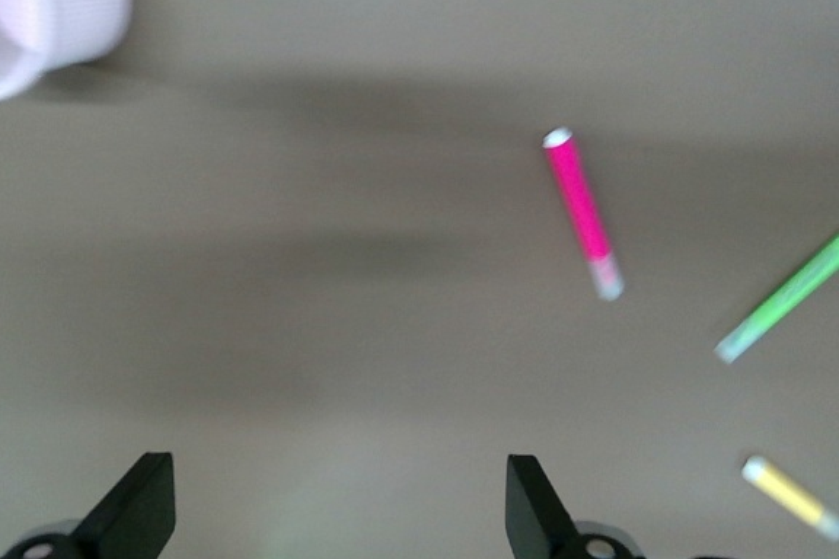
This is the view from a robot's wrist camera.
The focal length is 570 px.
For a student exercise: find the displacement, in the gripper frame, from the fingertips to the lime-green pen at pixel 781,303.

right 12.0 inches, up 0.2 inches, forward 9.7 inches

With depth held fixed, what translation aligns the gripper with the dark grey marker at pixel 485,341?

The camera can't see the dark grey marker from here.

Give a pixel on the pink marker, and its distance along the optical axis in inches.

581,213, 14.8 inches

